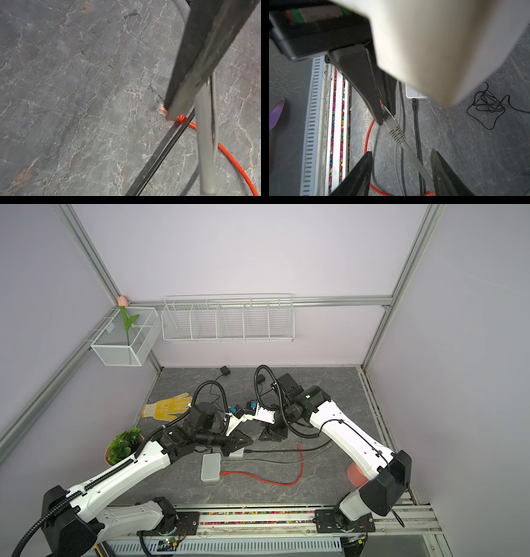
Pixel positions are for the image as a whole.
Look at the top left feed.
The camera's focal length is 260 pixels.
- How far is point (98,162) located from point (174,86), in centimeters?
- Best guess: 25.0 cm.
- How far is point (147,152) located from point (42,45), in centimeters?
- Best guess: 18.0 cm.
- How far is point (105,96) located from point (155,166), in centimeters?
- Best guess: 10.8 cm.
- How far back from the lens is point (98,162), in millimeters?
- 314 mm or so.
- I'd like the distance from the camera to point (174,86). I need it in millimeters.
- 79 mm or so.
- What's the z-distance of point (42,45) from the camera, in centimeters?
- Around 38.4 cm.
